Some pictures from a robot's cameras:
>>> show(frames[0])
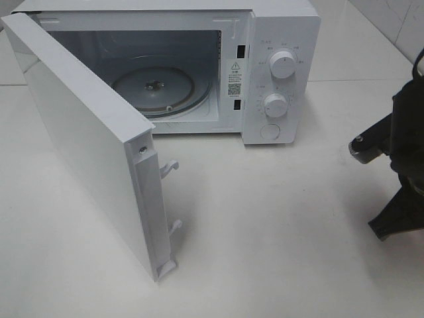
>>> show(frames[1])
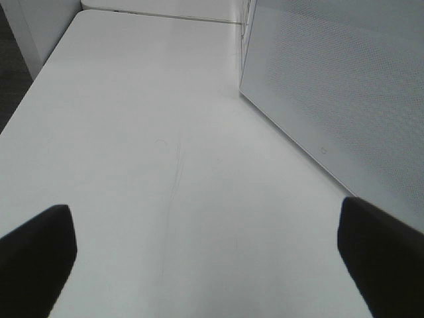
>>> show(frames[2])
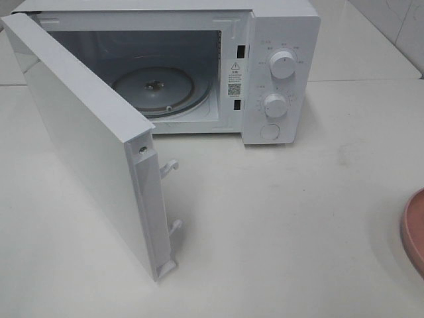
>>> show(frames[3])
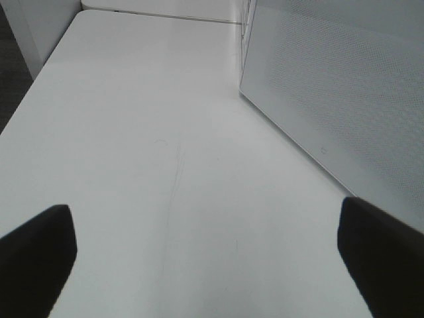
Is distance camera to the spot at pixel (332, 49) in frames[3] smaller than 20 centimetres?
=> No.
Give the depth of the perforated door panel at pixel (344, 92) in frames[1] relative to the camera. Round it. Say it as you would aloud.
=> Thirty-seven centimetres.
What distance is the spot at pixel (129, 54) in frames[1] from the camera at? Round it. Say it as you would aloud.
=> Sixty-one centimetres.
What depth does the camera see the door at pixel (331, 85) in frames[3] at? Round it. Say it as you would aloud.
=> Thirty-eight centimetres.
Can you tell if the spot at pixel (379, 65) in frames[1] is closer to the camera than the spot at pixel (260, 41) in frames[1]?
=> Yes.
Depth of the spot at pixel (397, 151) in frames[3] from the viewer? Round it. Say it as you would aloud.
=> Thirty-four centimetres.
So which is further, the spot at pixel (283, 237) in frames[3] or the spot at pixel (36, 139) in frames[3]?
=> The spot at pixel (36, 139) in frames[3].
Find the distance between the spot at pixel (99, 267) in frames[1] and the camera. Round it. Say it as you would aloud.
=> Thirty-five centimetres.
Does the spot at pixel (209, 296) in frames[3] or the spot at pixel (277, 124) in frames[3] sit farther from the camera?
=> The spot at pixel (277, 124) in frames[3].
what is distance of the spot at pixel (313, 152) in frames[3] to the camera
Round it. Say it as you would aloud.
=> Forty-five centimetres.
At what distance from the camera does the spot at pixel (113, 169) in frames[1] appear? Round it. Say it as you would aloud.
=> Forty-three centimetres.
